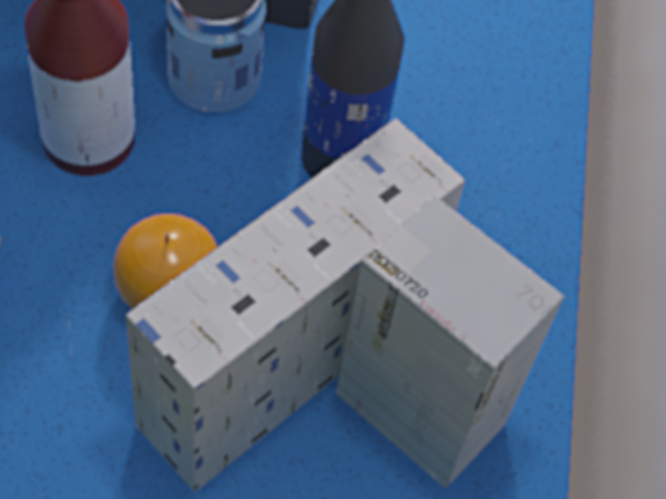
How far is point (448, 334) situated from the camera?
759 millimetres

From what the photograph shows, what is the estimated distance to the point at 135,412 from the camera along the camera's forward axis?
88.0 centimetres

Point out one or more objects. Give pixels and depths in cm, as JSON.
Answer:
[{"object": "box", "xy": [272, 306], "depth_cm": 78.0}, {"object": "bottle", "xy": [80, 67], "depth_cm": 88.8}, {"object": "jar", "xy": [215, 33], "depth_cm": 95.3}]

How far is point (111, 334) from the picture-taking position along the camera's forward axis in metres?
0.933

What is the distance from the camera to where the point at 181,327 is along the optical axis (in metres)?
0.768

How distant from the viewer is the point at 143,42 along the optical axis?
1.063 metres

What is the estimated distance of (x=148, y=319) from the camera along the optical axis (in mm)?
769

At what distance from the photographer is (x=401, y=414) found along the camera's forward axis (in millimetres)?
871

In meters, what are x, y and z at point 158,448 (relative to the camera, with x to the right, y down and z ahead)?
(-0.112, 0.127, 0.888)

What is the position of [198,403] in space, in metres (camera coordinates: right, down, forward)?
(-0.075, 0.085, 0.770)

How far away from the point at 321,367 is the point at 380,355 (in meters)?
0.064

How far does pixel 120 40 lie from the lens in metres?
0.895

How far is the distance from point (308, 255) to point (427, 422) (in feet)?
0.442
